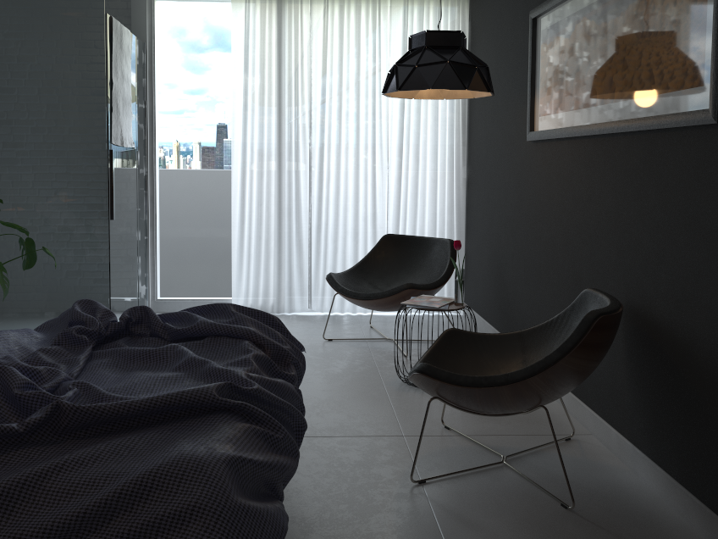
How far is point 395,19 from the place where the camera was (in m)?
5.68

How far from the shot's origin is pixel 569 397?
3714 millimetres

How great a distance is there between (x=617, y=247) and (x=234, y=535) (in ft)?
7.01

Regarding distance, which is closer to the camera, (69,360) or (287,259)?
(69,360)

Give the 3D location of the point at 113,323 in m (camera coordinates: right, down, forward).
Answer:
(-0.90, 0.20, 2.73)

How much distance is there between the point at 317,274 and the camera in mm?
5889

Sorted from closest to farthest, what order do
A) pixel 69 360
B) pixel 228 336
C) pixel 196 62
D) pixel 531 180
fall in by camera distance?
pixel 69 360 < pixel 228 336 < pixel 531 180 < pixel 196 62

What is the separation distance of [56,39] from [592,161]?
321 centimetres

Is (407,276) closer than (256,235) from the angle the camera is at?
Yes

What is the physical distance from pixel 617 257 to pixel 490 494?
1116mm

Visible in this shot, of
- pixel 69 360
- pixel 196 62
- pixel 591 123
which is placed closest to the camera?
pixel 69 360

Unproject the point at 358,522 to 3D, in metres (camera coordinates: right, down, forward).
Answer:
(0.00, 0.85, 2.57)

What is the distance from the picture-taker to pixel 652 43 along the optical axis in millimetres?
2801

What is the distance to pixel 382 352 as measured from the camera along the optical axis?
15.8 ft

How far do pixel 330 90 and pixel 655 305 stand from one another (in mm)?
3503

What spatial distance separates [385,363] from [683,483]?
212 cm

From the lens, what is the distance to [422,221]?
19.4 ft

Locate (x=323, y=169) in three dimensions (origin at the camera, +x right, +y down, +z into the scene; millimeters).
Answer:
(-280, -780, 5769)

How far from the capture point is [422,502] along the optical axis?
2728 mm

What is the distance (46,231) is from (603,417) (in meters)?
3.38

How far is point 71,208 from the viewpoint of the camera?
4.59 metres

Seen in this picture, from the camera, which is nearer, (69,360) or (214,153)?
(69,360)

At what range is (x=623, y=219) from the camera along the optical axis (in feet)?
10.2
